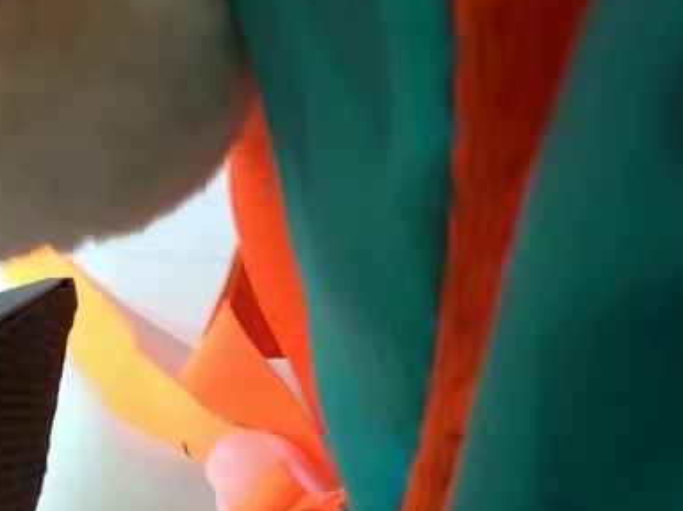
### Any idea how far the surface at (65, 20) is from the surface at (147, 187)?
1.8 centimeters.

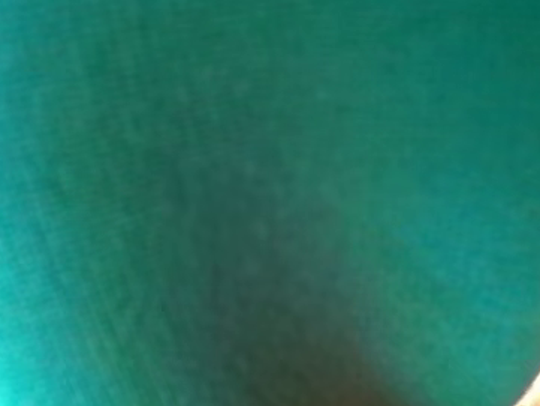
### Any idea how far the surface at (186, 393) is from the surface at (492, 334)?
3.2 centimeters.

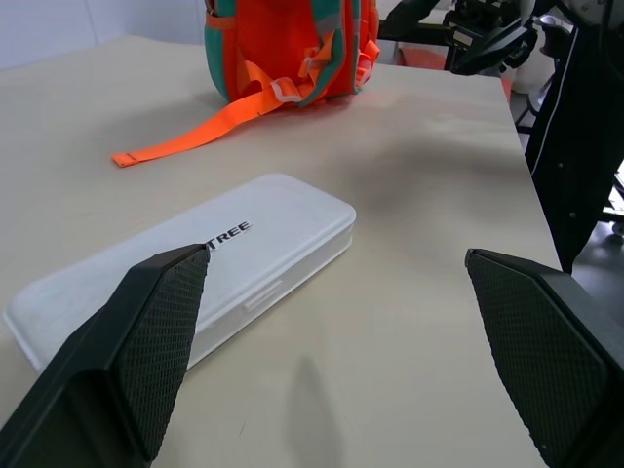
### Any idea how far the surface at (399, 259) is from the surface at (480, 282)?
14.3 centimeters.

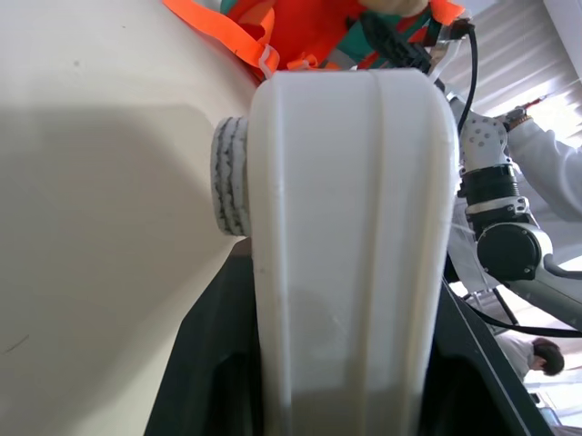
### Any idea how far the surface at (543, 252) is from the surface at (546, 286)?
3.4 centimeters.

